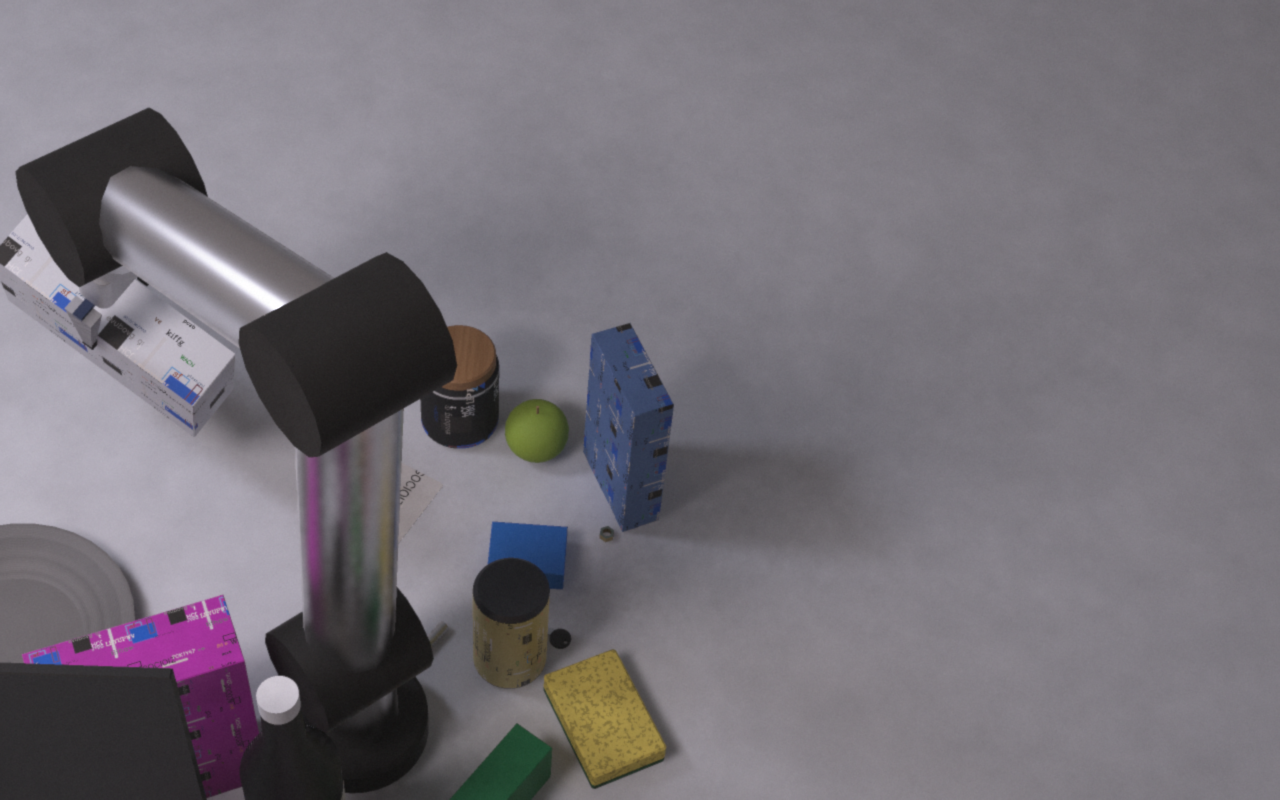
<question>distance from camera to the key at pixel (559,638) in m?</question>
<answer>1.77 m</answer>
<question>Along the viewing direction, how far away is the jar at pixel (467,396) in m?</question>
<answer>1.82 m</answer>
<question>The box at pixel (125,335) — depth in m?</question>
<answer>1.63 m</answer>
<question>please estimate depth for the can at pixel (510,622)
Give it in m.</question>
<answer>1.64 m</answer>
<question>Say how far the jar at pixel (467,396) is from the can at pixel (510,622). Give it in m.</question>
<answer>0.27 m</answer>
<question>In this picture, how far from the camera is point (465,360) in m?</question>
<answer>1.82 m</answer>
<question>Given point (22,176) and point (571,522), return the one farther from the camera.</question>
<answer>point (571,522)</answer>
